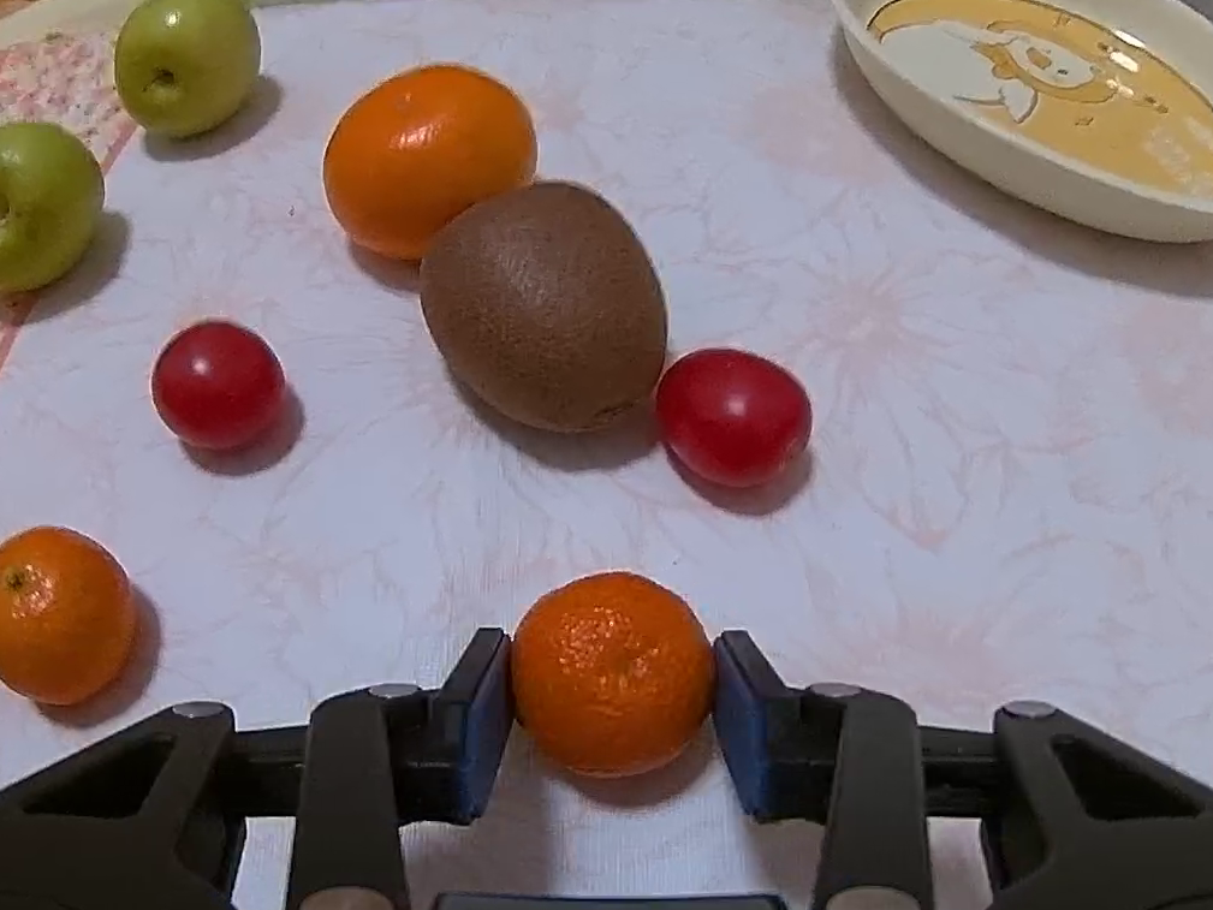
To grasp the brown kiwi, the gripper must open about 5.1 centimetres.
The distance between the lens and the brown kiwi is 18.9 centimetres.
